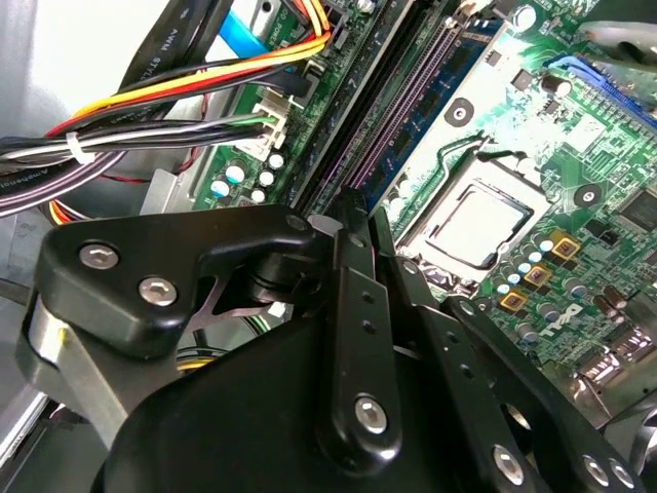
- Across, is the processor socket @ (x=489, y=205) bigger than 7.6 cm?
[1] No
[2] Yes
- [1]
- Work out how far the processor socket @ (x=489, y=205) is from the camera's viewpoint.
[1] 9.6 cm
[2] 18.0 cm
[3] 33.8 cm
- [2]
